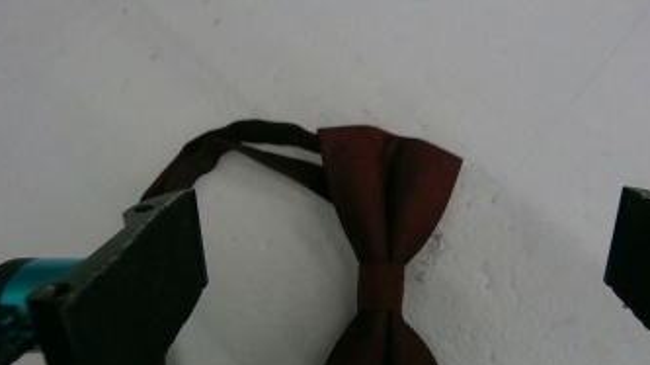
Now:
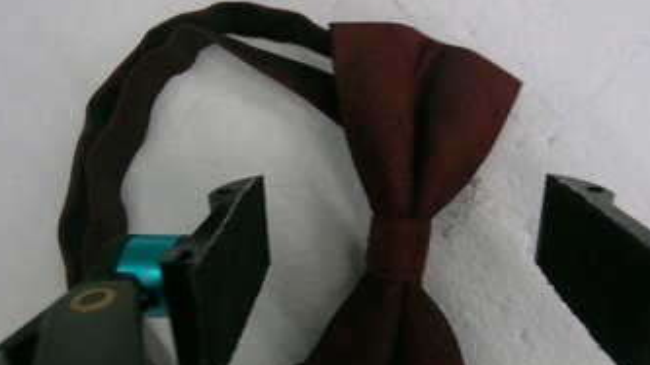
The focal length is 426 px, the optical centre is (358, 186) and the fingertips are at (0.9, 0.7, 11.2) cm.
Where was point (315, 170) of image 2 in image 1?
[313, 238]
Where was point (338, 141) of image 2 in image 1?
[330, 214]
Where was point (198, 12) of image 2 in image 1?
[221, 129]
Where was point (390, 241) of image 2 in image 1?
[373, 279]
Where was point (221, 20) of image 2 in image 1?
[237, 133]
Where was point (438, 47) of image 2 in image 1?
[397, 139]
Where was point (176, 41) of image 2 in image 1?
[205, 150]
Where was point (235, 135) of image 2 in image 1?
[249, 217]
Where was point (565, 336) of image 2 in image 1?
[526, 355]
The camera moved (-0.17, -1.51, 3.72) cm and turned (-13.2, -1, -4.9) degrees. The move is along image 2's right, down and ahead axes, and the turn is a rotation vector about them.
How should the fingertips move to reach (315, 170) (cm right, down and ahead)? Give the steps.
Match in image 1: (313, 238)
Lens distortion: small
Without the rotation = (313, 238) rotated by (13.2, 1, 4.9) degrees = (320, 136)
Disparity in y = 136 - 170 = -34 px
Pixels from centre = 136 - 186 = -50 px
Depth = (focal length * move down - pixels from centre * move ahead) / disparity = (426 * (-1.51) - (-50) * 3.72) / (-34) = (-643.26 - (-186)) / (-34) = -457.26 / (-34) = 13.4 cm
Right of the camera = (x - centre x) * depth / focal length = (315 - 358) * 13.4 / 426 = -1.4 cm
Down from the camera = (y - centre y) * depth / focal length = (170 - 186) * 13.4 / 426 = -0.5 cm
From the fingertips = (right, down, depth) - fingertips = (-1.4, -0.5, 13.4) - (0.9, 0.7, 11.2) = (-2.3, -1.2, 2.2) cm
Is that point where the fingertips would close? no
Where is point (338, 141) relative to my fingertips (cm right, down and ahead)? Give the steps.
Match in image 1: (330, 214)
Lens distortion: small
Without the rotation = (330, 214) rotated by (13.2, 1, 4.9) degrees = (339, 113)
Disparity in y = 113 - 141 = -28 px
Pixels from centre = 113 - 186 = -73 px
Depth = (focal length * move down - pixels from centre * move ahead) / disparity = (426 * (-1.51) - (-73) * 3.72) / (-28) = (-643.26 - (-271.56)) / (-28) = -371.7 / (-28) = 13.3 cm
Right of the camera = (x - centre x) * depth / focal length = (338 - 358) * 13.3 / 426 = -0.6 cm
Down from the camera = (y - centre y) * depth / focal length = (141 - 186) * 13.3 / 426 = -1.4 cm
From the fingertips = (right, down, depth) - fingertips = (-0.6, -1.4, 13.3) - (0.9, 0.7, 11.2) = (-1.5, -2.1, 2.1) cm
Is that point where the fingertips would close? no
